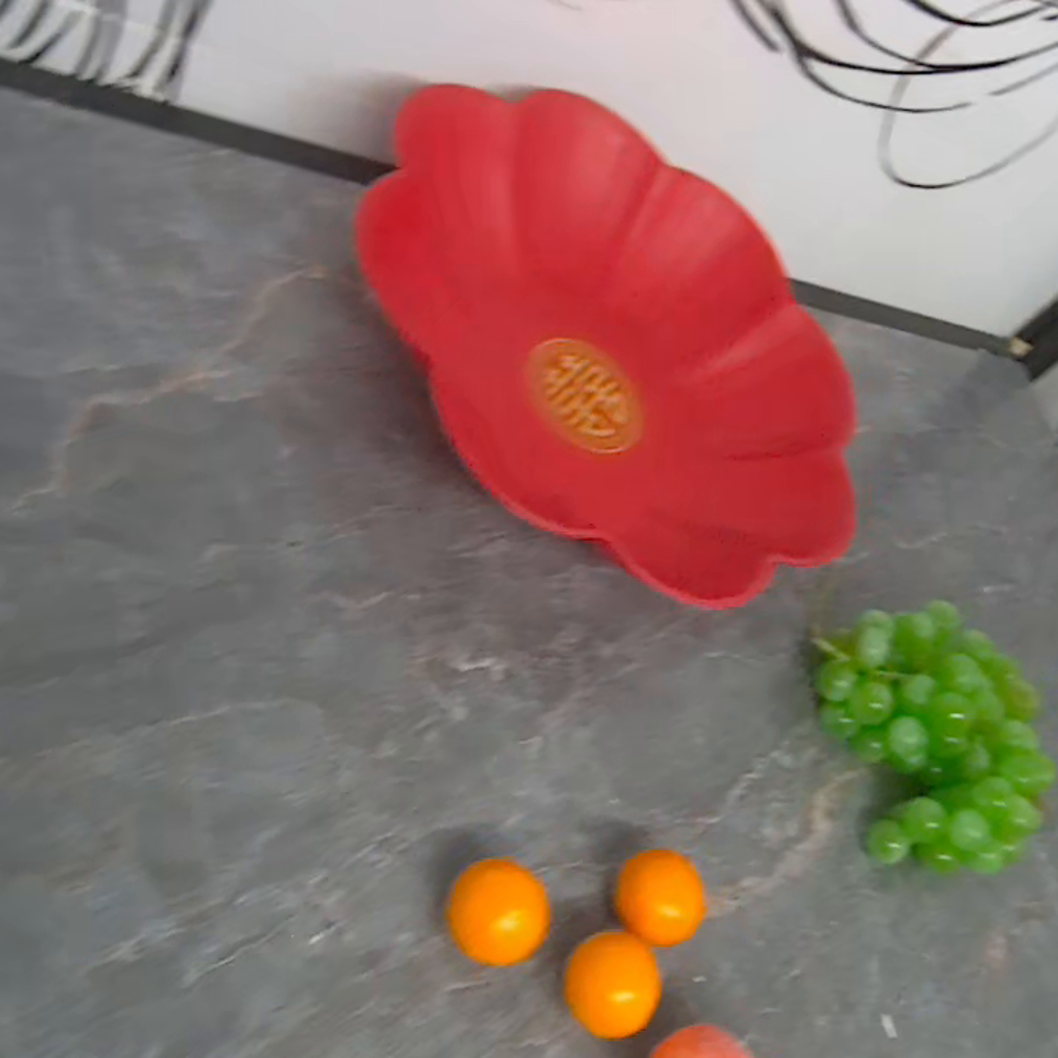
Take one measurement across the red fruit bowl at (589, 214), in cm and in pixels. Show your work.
Physical size: about 24.4 cm
Opposite edges: (458, 85), (759, 592)
Size in pixels = sqrt((759 - 458)^2 + (592 - 85)^2) = 590 px
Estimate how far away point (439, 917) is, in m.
0.344
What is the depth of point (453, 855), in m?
0.356
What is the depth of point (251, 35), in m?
0.441
